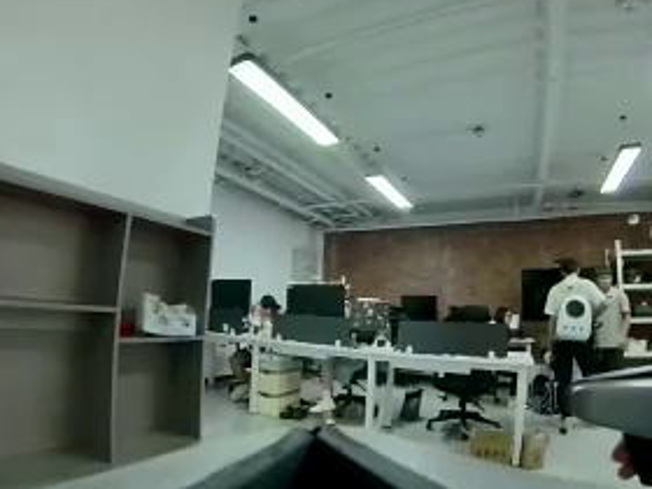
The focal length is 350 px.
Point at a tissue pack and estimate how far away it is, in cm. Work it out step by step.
Position in the image: (166, 317)
Endpoints: (141, 312), (196, 320)
Size in the image = √((196 − 141)² + (320 − 312)²) = 56 px
True size ≈ 13.4 cm
Depth = focal length × true size / size in the image = 350 × 13.4 / 56 = 83.8 cm
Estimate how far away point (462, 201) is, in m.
4.583
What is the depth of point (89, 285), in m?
0.749
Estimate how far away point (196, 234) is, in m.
0.903
